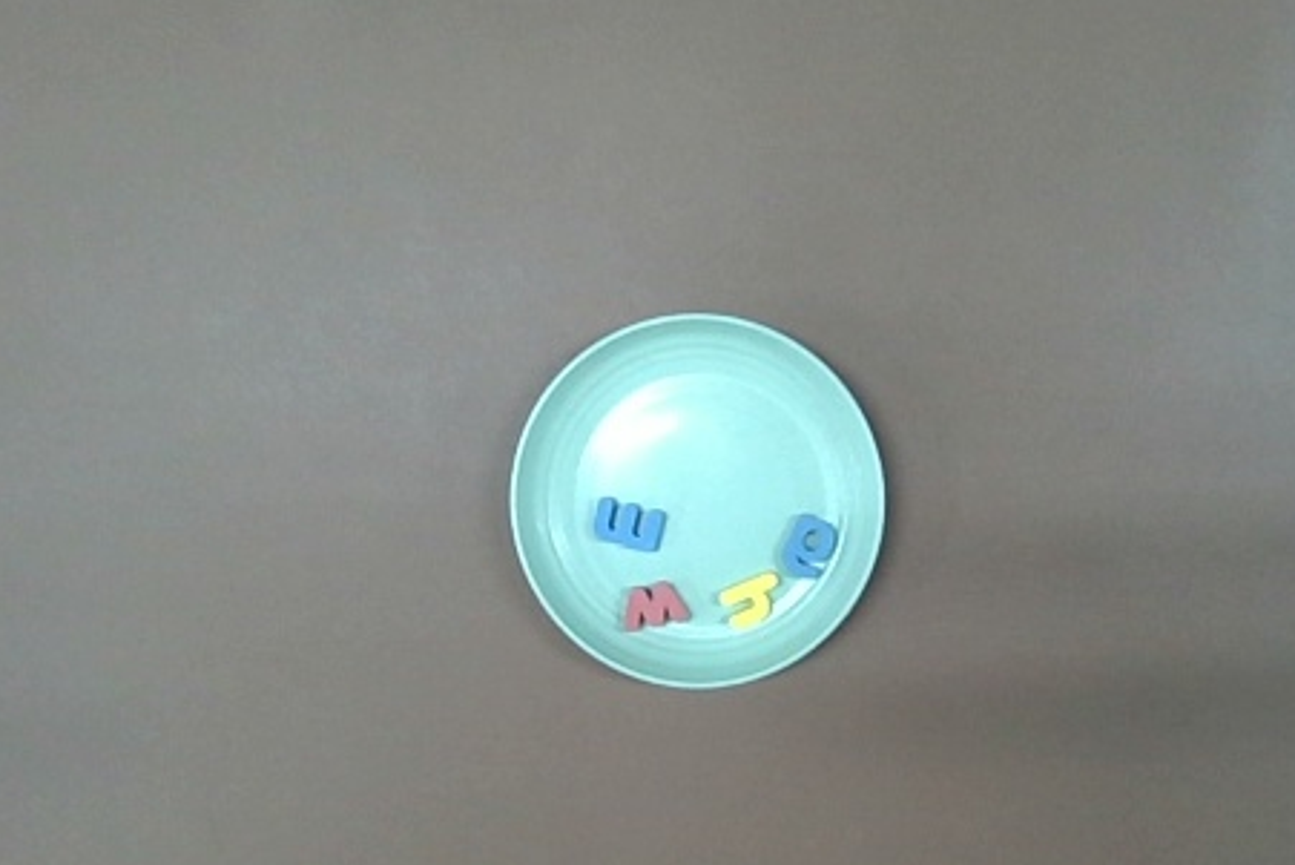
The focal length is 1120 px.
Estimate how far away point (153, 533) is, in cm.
63.1
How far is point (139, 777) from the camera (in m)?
0.651
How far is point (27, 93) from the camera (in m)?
0.601
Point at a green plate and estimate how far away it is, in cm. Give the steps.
Location: (696, 498)
Endpoints: (697, 314), (697, 688)
Apparent size = 688 - 314 = 374 px
Physical size: about 19.9 cm
Depth = focal length * physical size / apparent size = 1120 * 19.9 / 374 = 59.6 cm
